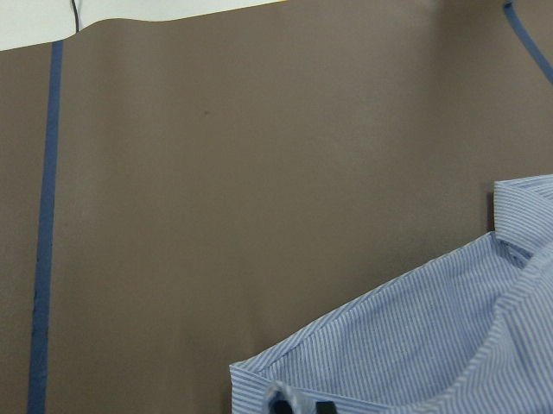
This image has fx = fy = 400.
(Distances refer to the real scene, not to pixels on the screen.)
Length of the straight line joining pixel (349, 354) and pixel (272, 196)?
0.116 m
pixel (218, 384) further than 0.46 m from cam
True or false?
False
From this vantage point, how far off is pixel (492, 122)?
0.304 m
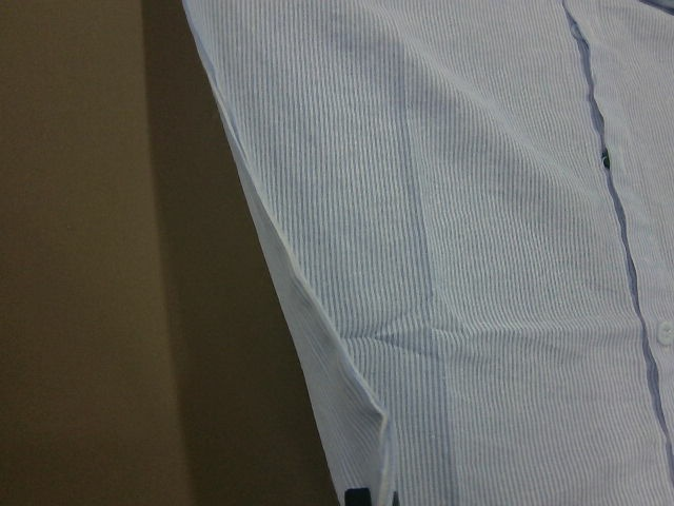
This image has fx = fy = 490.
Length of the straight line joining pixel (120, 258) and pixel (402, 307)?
0.128 m
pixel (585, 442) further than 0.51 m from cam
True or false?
False
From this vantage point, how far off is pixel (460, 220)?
0.260 m
